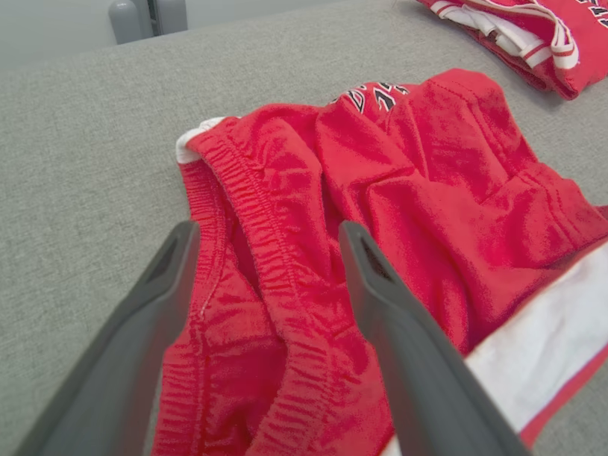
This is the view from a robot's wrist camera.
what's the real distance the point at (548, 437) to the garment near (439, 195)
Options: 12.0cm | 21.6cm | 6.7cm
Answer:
12.0cm
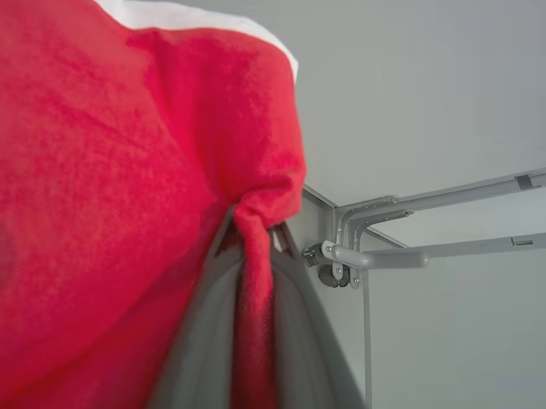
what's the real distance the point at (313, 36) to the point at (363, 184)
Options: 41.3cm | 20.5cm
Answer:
41.3cm
